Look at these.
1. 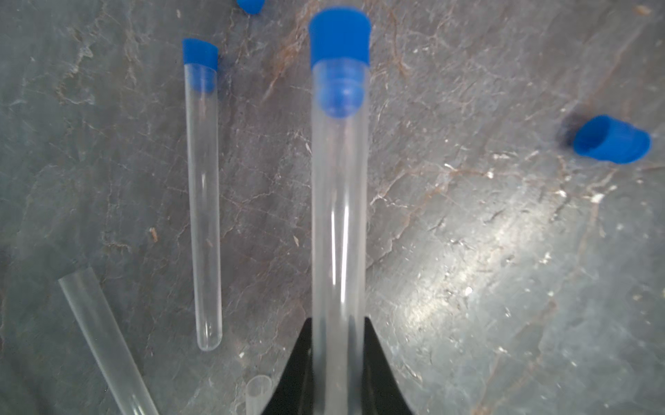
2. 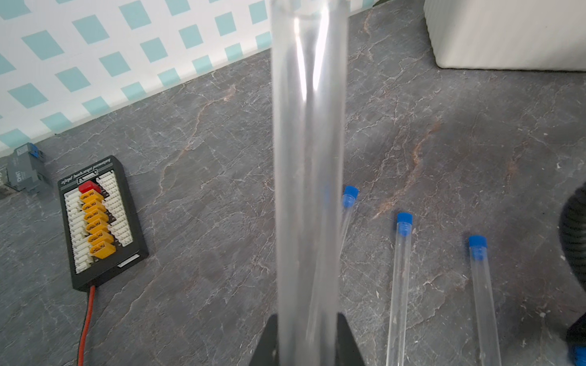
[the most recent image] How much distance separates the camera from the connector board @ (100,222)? Measured from the camera, the connector board @ (100,222) is 29.8 cm away.
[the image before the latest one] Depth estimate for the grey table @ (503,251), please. The image puts the grey table @ (503,251) at a depth of 11.6 cm.
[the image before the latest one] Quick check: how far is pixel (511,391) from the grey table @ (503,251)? Going straight from pixel (511,391) to the grey table @ (503,251) covers 7.2 cm.
